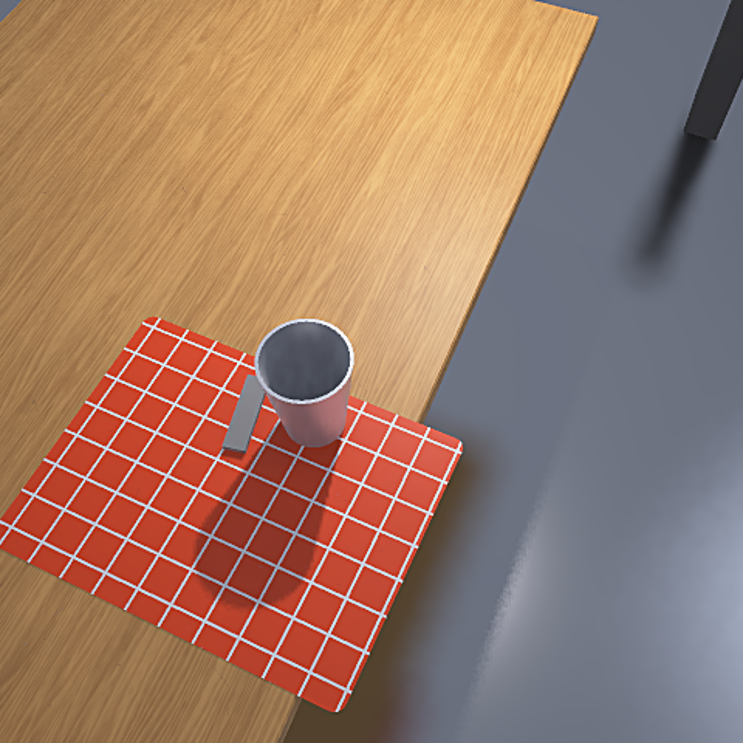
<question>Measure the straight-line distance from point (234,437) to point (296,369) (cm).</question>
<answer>8.8 cm</answer>
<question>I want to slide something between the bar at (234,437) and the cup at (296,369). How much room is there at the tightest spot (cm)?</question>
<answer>2.4 cm</answer>
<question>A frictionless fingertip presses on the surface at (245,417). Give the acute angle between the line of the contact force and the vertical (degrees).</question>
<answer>1°</answer>
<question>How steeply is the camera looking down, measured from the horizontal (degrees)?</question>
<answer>60°</answer>
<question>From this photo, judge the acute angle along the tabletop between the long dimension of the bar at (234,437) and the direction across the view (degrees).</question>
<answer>77°</answer>
